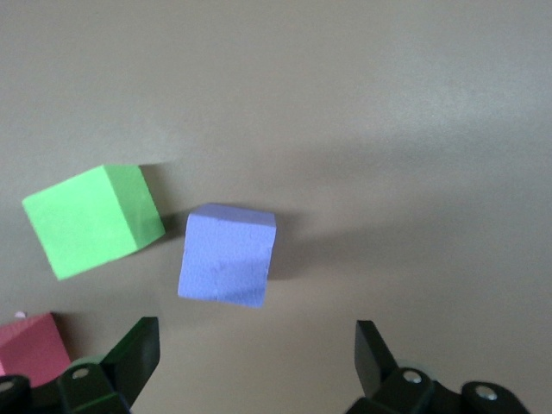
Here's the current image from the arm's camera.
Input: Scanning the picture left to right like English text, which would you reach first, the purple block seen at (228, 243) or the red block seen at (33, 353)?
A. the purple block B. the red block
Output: B
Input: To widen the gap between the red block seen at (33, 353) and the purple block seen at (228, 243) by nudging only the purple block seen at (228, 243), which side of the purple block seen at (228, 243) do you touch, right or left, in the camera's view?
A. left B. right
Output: A
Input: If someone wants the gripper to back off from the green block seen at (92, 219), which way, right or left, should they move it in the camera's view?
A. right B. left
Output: A
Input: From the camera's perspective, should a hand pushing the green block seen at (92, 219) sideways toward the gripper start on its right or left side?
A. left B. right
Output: A
